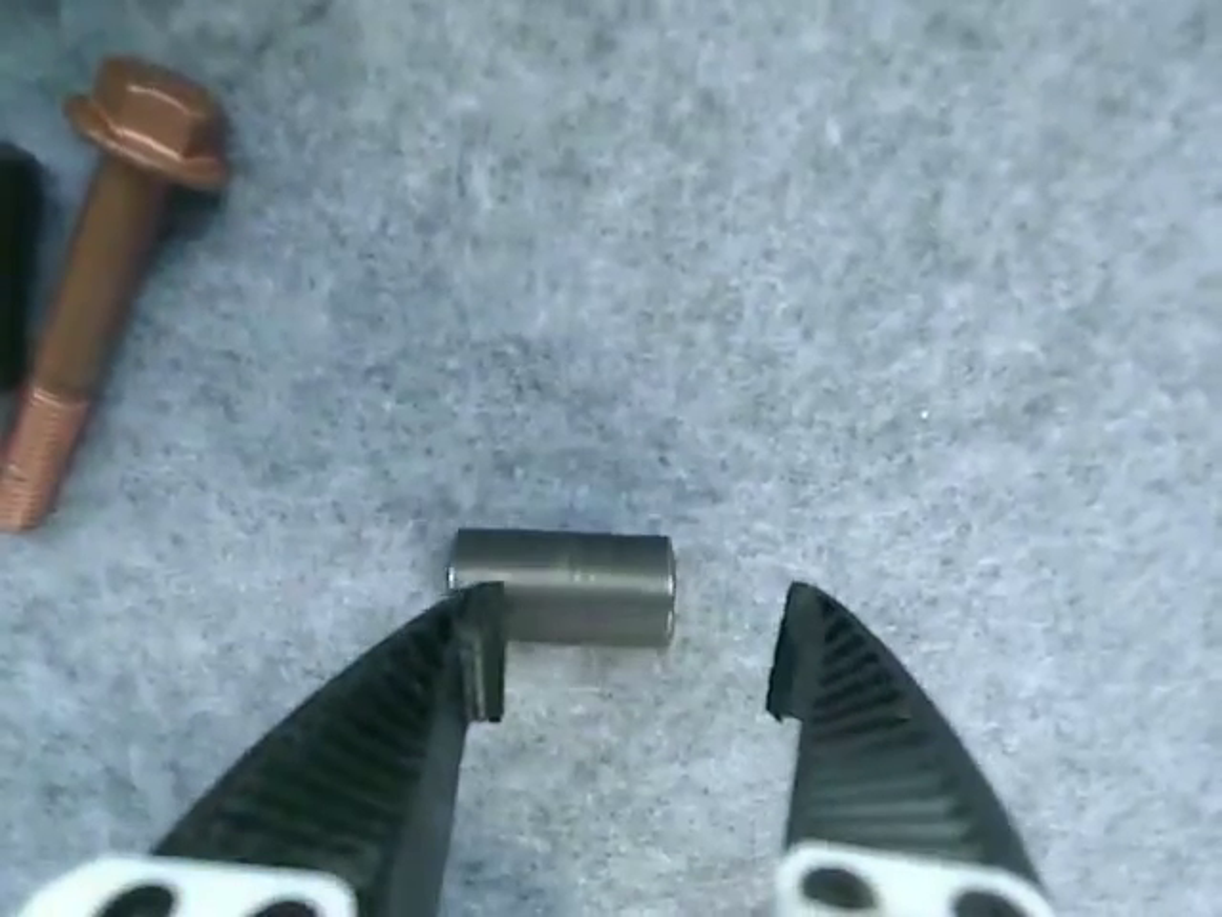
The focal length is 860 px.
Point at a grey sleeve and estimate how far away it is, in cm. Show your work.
Location: (564, 587)
Endpoints: (447, 582), (674, 593)
Span in the image = √((674 − 447)² + (593 − 582)²) = 227 px
Actual span ≈ 3.6 cm
Depth = focal length × actual span ÷ span in the image = 860 × 3.6 ÷ 227 = 13.6 cm
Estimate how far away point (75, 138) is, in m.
0.123
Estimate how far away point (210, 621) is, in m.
0.148
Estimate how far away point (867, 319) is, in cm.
13.0
